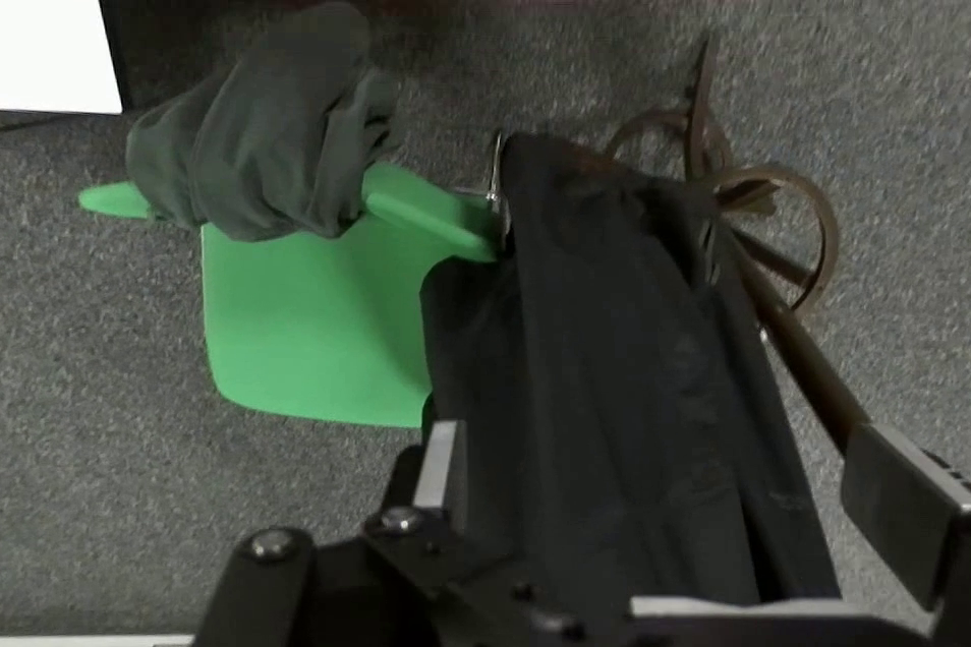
1. will need to grip the dark garment at (250, 154), how wide is it
Measure in mm.
around 205 mm
2. Find the distance between the dark garment at (250, 154) and the camera. Measure in mm.
around 711 mm
3. Need the dark garment at (250, 154)'s length. Measure in mm.
around 289 mm
